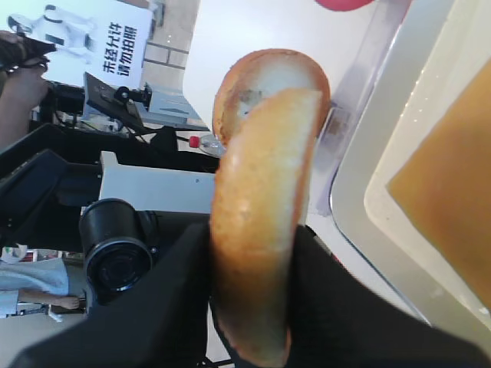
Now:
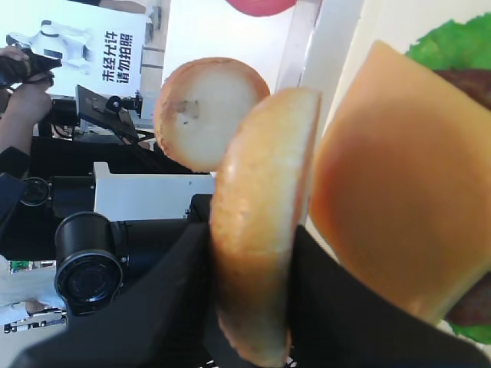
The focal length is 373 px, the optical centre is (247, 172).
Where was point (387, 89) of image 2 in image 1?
out of view
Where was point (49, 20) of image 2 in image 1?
[53, 5]
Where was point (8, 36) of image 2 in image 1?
[10, 17]
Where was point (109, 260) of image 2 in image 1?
[140, 249]
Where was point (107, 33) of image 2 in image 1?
[112, 24]
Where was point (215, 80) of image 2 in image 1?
[282, 71]
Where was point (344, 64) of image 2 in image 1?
[424, 64]
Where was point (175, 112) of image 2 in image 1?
[238, 100]
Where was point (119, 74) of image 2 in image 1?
[120, 67]
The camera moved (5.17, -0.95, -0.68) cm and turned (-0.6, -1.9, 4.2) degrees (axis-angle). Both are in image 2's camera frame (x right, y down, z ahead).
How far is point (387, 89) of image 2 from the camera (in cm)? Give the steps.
Match in image 1: out of view, so can't triangulate
Estimated depth ≈ 14.4 cm
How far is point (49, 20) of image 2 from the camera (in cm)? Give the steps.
Match in image 1: (53, 5)
Lens distortion: small
Corrected for the turn = (53, 5) rotated by (0.6, 1.9, -4.2) degrees = (56, 17)
Disparity in x = 56 − 49 = 7 px, too small to triangulate
Estimated depth ≈ 250.8 cm
